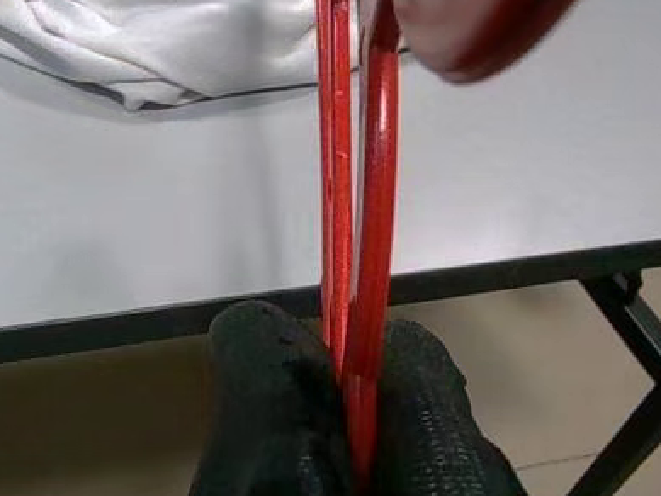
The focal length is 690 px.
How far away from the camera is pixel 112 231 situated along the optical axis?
0.236 m

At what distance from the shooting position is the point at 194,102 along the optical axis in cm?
29.8

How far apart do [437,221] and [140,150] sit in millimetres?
119

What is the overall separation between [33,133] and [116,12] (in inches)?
2.83

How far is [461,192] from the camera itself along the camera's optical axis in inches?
10.97

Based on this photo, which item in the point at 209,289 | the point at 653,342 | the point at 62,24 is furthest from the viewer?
the point at 653,342

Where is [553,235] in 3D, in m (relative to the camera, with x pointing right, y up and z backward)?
(0.084, 0.004, -0.268)

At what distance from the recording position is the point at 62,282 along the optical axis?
216mm

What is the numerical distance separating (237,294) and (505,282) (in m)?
0.104

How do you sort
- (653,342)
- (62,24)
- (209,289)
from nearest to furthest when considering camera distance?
(209,289) < (62,24) < (653,342)

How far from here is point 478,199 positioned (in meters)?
0.277

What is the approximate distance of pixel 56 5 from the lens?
31.2 cm

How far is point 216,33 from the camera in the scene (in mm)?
297

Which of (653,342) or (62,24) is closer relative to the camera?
(62,24)

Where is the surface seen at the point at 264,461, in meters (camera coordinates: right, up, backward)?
(-0.006, -0.019, -0.059)

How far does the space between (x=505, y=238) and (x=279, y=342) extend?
0.201m

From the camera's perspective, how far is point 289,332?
3.05 inches

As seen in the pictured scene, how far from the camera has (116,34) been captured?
11.58 inches

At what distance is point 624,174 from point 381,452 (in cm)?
27.0

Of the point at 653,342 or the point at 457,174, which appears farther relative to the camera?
the point at 653,342

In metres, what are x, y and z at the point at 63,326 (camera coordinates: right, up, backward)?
(-0.082, -0.025, -0.205)

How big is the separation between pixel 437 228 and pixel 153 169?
0.362ft

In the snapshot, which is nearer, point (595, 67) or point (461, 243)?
point (461, 243)
